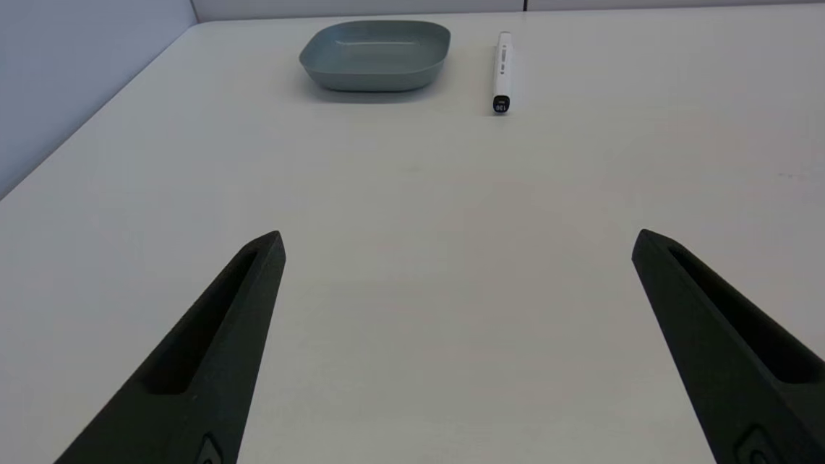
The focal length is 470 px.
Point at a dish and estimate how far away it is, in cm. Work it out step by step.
Pixel: (376, 53)
Edges: (299, 56), (446, 56)
Apparent size = 446 − 299 = 147 px
Physical size ≈ 13.6 cm
Distance from the camera = focal length × physical size ÷ apparent size = 470 × 13.6 ÷ 147 = 43.5 cm
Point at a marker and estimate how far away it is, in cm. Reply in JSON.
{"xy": [502, 71], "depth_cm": 40.4}
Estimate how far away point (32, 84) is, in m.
0.35
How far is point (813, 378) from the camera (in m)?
0.07
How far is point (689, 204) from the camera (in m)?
0.29
